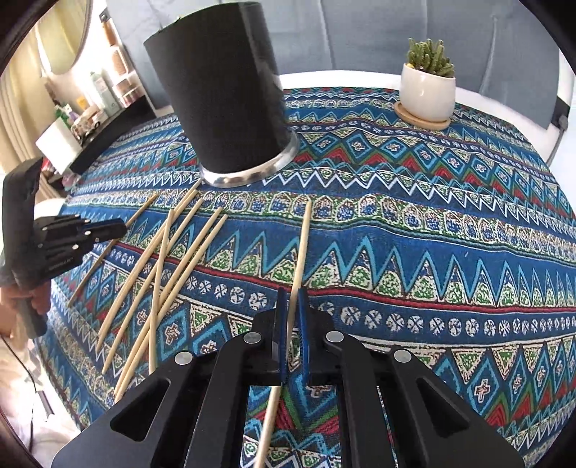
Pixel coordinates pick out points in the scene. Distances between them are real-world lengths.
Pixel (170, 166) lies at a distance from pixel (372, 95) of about 12.4 in.
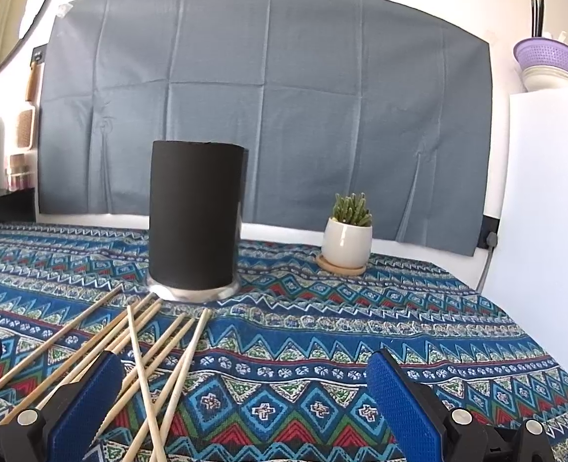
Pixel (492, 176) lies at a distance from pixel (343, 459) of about 31.6 in.
